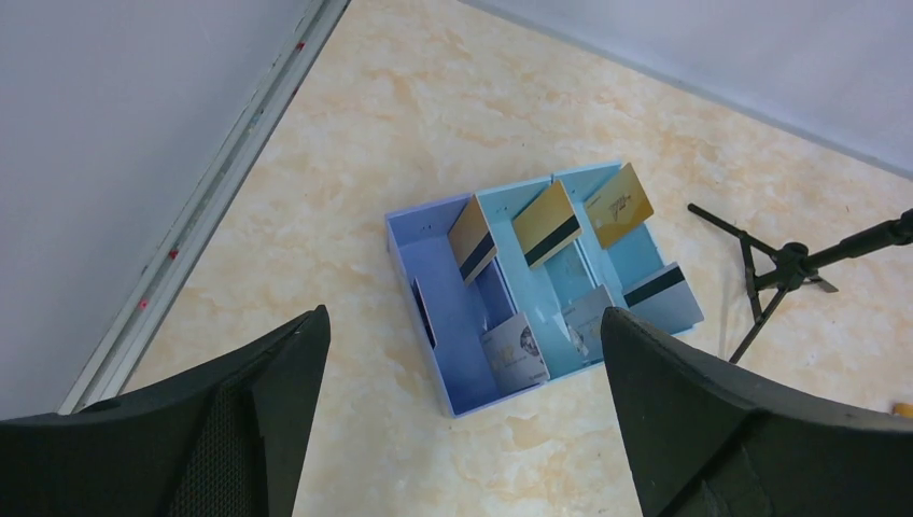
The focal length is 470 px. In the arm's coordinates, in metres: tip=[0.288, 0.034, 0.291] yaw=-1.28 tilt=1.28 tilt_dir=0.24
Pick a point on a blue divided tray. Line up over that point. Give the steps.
Blue divided tray: pixel (467, 309)
Going straight down, the gripper lands at: (405, 406)
Error right in the image ≈ 0.052 m
Error up in the image ≈ 0.088 m
Image right, in the arm's axes = (cos(yaw), sin(yaw)) = (cos(-1.28), sin(-1.28)) = (0.287, -0.958)
Image up, in the arm's axes = (-sin(yaw), cos(yaw)) = (0.958, 0.287)
Move = error right · image right + error up · image up = 0.052 · (0.287, -0.958) + 0.088 · (0.958, 0.287) = (0.099, -0.025) m
New position = tip + move = (0.288, 0.034) + (0.099, -0.025) = (0.387, 0.009) m
Length of the move = √(0.099² + (-0.025)²) = 0.102 m
Lined up before the move (within 0.02 m)? 0.102 ≥ 0.02, so no
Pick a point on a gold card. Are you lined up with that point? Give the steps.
Gold card: pixel (619, 209)
Going straight down, the gripper lands at: (405, 406)
Error right in the image ≈ 0.189 m
Error up in the image ≈ 0.179 m
Image right, in the arm's axes = (cos(yaw), sin(yaw)) = (cos(-1.28), sin(-1.28)) = (0.287, -0.958)
Image up, in the arm's axes = (-sin(yaw), cos(yaw)) = (0.958, 0.287)
Move = error right · image right + error up · image up = 0.189 · (0.287, -0.958) + 0.179 · (0.958, 0.287) = (0.226, -0.130) m
New position = tip + move = (0.288, 0.034) + (0.226, -0.130) = (0.514, -0.096) m
Length of the move = √(0.226² + (-0.130)²) = 0.261 m
Lined up (within 0.02 m)? 0.261 ≥ 0.02, so no
